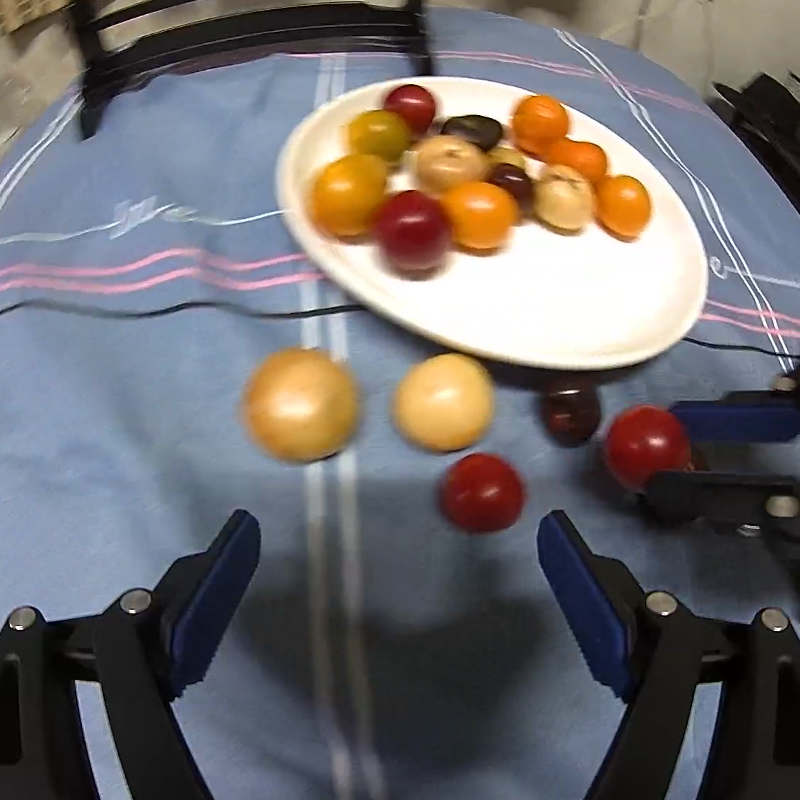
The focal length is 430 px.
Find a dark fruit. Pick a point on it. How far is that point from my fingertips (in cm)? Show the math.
Where the fingertips would meet: at (395, 511), depth ≈ 13.1 cm
Dark fruit: at (481, 487), depth ≈ 15.2 cm
Ahead = object depth − fingertip depth = 15.2 − 13.1 = 2.1 cm
Right of the fingertips ≈ 3.1 cm
Down from the fingertips ≈ -0.3 cm
Total distance = √(ahead² + right² + down²) = √(2.1² + 3.1² + (-0.3)²) = 3.8 cm
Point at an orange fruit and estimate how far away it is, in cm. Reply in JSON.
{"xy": [622, 197], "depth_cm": 21.3}
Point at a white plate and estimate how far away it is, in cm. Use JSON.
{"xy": [591, 300], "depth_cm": 21.4}
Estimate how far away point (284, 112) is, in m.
0.278
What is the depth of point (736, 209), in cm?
27.3
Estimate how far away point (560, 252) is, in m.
0.227
